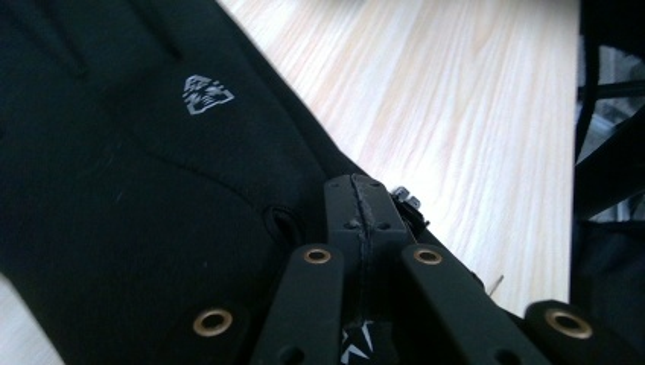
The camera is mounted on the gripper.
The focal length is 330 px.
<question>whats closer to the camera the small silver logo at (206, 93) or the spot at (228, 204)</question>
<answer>The spot at (228, 204).</answer>
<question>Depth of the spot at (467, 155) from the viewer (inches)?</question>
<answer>~6.2 in.</answer>
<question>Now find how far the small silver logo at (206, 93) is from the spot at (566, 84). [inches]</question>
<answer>~8.1 in.</answer>
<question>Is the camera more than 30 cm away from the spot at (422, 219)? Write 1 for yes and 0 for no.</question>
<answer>0</answer>
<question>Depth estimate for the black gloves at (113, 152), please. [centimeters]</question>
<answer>~9.9 cm.</answer>
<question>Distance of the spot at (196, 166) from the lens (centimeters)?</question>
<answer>~10.6 cm.</answer>
